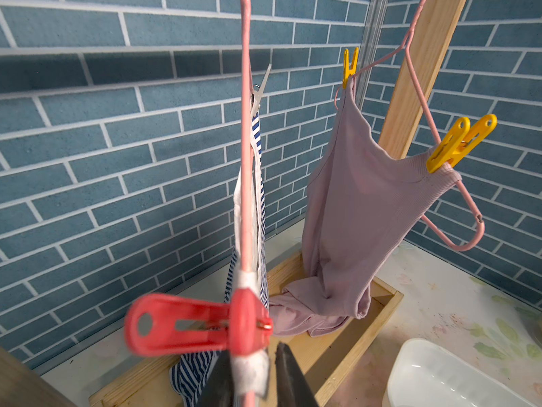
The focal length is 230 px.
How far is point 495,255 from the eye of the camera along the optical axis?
646 mm

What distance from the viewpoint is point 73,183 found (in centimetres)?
32.7

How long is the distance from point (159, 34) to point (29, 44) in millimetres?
151

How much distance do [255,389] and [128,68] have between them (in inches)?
15.80

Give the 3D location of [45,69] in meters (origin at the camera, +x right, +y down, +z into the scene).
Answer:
(-0.275, -0.153, 0.267)

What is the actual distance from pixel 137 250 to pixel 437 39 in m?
0.577

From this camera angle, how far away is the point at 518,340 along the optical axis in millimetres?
508

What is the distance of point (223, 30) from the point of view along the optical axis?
0.397 metres

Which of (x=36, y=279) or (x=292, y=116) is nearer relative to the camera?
(x=36, y=279)

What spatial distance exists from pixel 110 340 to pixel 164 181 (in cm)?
32.2

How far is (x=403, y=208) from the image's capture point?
0.262 meters

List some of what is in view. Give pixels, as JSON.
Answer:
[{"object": "pink wire hanger", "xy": [246, 140]}, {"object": "red clothespin", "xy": [197, 325]}]

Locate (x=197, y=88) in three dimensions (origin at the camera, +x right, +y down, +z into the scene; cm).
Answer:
(-13.2, -18.8, 40.3)

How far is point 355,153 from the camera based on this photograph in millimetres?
357

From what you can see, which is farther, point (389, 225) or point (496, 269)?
point (496, 269)

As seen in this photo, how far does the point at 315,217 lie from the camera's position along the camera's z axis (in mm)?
499

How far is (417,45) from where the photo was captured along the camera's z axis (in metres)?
0.334
